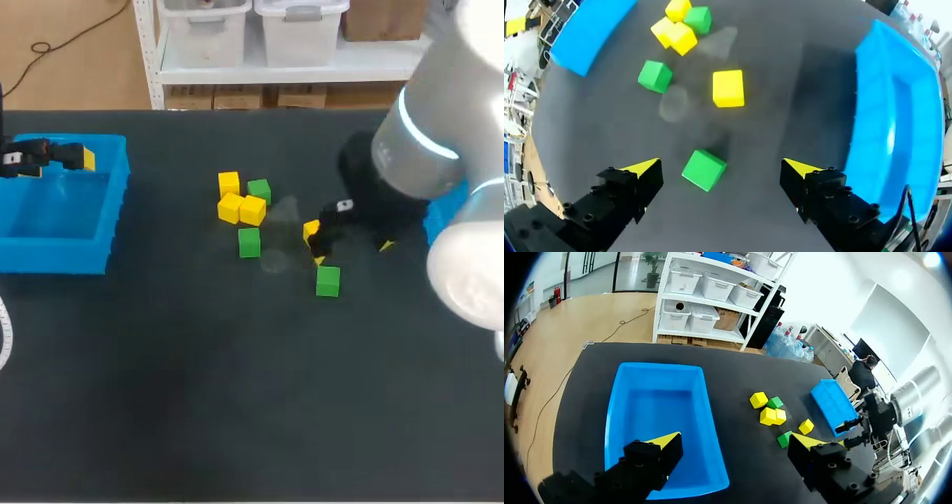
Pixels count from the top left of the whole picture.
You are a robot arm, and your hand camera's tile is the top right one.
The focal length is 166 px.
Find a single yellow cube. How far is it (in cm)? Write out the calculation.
Location: (729, 87)
Edges: (712, 89), (743, 88)
Size in pixels = √((743 - 712)² + (89 - 88)²) = 31 px
Real size ≈ 3.1 cm
Depth = focal length · real size / size in pixels = 166 · 3.1 / 31 = 16.6 cm
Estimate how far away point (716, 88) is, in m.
0.162
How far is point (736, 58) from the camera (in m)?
0.203
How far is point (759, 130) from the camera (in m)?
0.173
